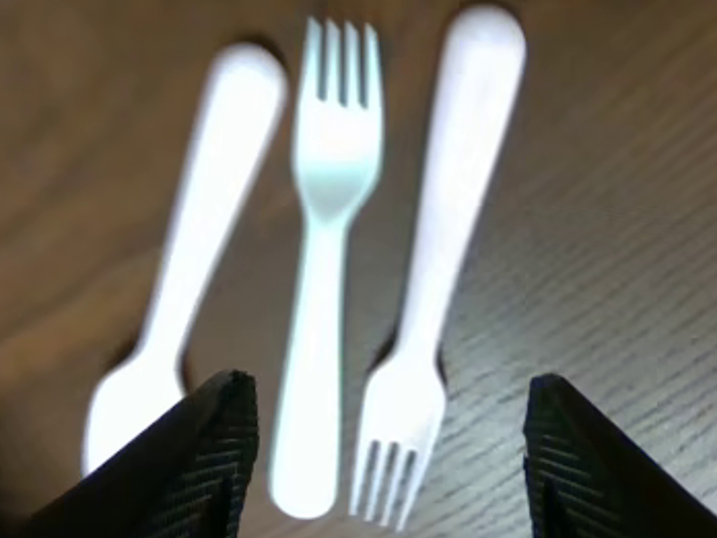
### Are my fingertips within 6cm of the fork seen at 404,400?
No.

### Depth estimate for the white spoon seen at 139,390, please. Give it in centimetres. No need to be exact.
23

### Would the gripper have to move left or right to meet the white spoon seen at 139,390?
left

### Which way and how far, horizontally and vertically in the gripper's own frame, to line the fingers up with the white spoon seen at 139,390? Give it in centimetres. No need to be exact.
left 8 and down 9

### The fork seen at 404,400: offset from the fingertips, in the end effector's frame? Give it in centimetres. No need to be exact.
right 1, down 8 and forward 9

